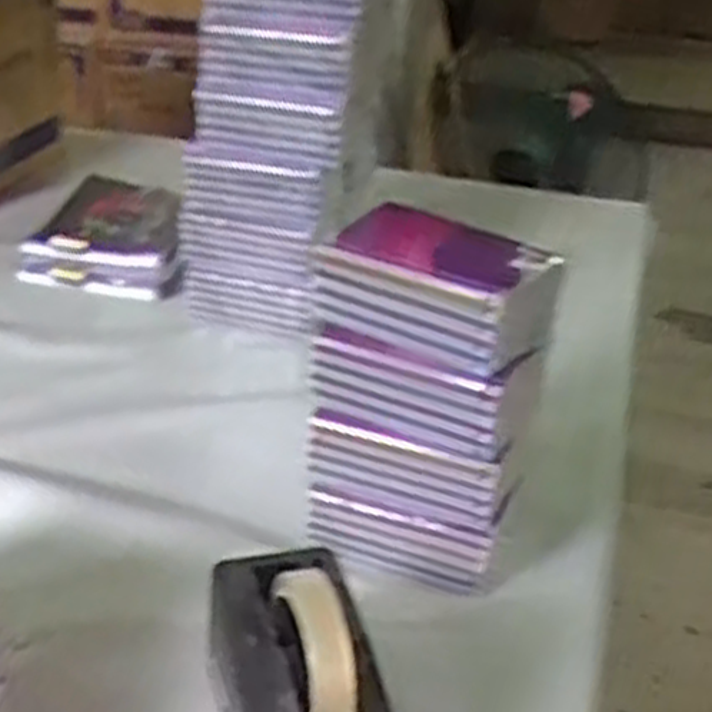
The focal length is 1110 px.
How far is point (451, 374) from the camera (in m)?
0.689
